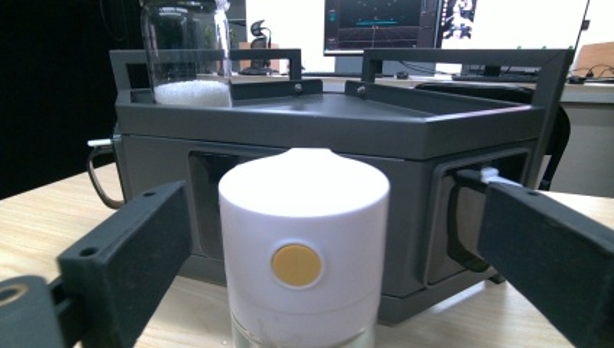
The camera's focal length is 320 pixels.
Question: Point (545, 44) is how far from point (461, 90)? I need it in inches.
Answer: about 42.6 inches

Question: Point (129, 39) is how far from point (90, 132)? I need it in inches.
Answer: about 18.2 inches

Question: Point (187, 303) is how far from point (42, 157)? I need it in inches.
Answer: about 56.8 inches

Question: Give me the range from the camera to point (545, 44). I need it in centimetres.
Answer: about 148.7 centimetres

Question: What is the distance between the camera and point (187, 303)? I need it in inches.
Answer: about 8.5 inches

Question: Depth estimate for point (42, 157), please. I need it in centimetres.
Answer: about 126.2 centimetres

